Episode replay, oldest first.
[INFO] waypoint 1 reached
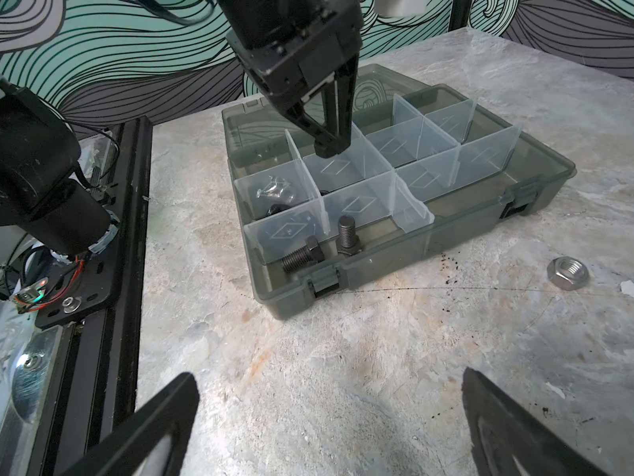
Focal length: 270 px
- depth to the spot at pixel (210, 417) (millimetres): 202
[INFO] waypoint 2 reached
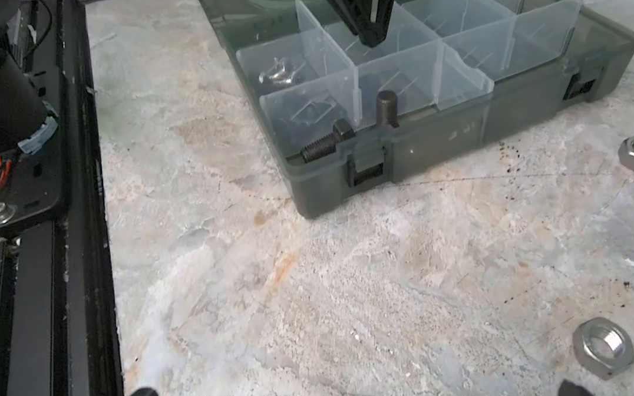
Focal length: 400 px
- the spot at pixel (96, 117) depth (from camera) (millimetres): 377
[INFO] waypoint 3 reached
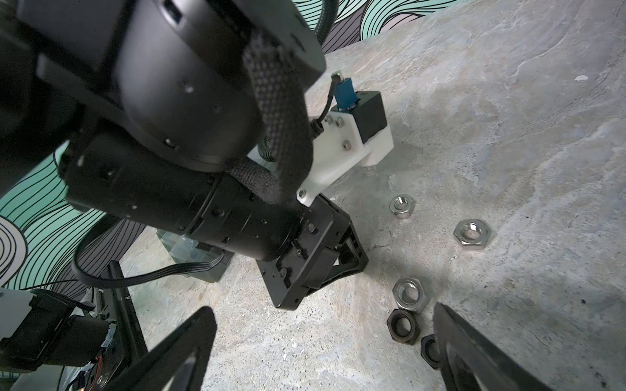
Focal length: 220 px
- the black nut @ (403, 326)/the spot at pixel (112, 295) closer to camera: black nut @ (403, 326)
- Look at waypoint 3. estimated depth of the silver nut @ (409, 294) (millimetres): 184
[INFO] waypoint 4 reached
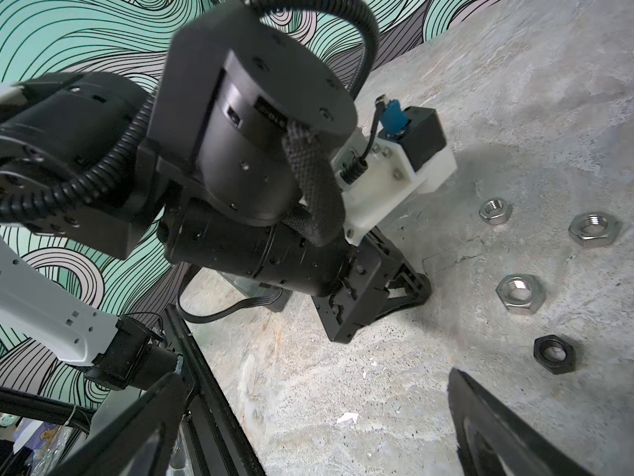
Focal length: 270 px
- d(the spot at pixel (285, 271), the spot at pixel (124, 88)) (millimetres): 125
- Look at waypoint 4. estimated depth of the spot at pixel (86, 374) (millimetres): 374
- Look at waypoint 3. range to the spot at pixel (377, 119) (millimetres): 162
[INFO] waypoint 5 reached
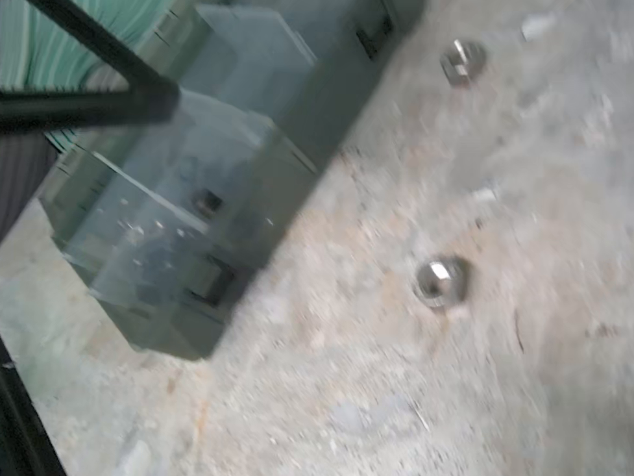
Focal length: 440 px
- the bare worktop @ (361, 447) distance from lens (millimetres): 207
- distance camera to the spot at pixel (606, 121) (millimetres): 205
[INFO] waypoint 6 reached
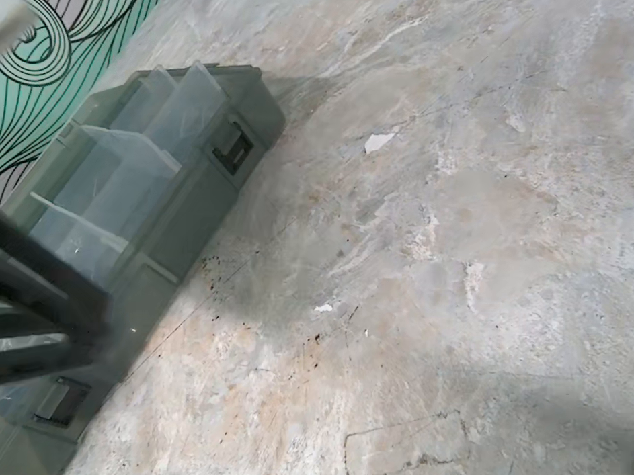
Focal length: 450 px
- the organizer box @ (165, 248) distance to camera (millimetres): 306
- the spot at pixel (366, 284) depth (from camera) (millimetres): 241
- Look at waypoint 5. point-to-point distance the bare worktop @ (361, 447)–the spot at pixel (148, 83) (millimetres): 177
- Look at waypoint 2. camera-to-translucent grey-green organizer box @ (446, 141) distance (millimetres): 274
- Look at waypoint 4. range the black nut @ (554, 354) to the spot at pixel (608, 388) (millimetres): 25
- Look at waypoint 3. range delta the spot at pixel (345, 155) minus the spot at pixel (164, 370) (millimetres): 95
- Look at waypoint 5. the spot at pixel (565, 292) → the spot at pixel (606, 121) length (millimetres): 89
